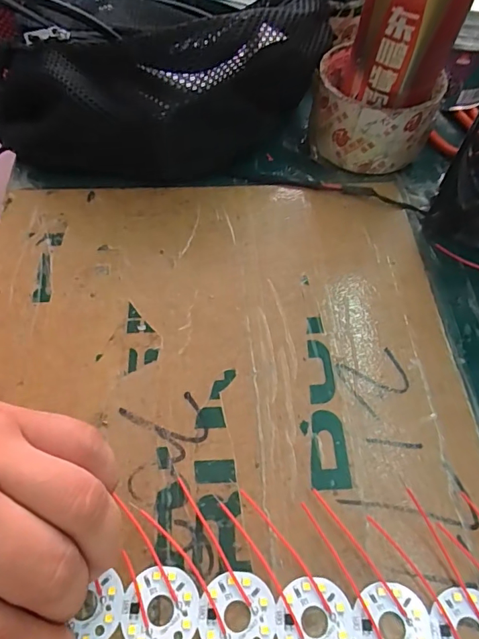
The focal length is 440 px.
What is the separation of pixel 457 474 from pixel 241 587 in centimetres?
11.1

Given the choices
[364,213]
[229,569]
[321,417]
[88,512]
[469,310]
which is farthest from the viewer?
[364,213]

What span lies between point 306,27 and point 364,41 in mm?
50

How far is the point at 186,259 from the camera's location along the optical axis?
0.268 metres

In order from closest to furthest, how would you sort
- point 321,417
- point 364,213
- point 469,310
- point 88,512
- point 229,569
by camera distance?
point 88,512 → point 229,569 → point 321,417 → point 469,310 → point 364,213

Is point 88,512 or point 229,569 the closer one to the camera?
point 88,512

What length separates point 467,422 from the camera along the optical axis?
8.71 inches

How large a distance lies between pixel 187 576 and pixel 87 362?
113 millimetres

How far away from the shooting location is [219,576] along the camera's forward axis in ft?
0.603

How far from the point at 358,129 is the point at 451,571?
24.9 cm

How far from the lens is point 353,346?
240mm

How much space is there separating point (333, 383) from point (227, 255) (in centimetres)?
10.0

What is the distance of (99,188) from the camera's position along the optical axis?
29.7 centimetres

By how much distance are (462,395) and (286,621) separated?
136mm

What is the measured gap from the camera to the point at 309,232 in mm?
279

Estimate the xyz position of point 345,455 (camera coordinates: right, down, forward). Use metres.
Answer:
(0.050, 0.065, 0.211)

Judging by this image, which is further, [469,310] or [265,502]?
[469,310]

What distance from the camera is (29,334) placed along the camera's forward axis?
23.9cm

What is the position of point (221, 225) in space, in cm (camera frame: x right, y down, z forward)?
(-1.1, -6.0, 28.3)

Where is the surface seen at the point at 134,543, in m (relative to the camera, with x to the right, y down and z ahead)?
(-0.045, 0.095, 0.190)

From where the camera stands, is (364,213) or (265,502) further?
(364,213)

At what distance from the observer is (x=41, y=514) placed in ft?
0.466

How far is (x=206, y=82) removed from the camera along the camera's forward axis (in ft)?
0.855
